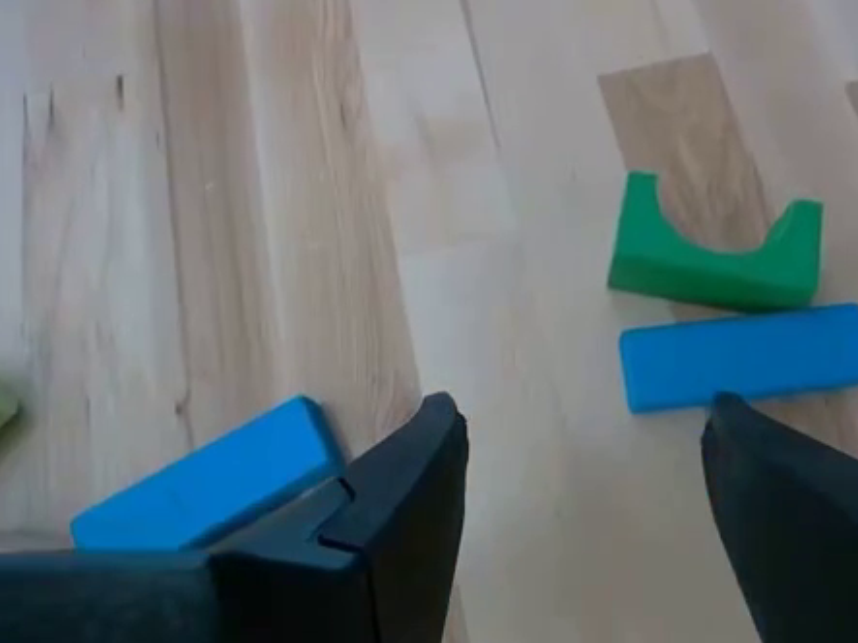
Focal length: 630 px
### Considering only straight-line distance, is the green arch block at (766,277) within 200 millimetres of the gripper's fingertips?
Yes

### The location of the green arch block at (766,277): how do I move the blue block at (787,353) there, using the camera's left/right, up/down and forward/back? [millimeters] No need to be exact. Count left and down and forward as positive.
[9, -22, -7]

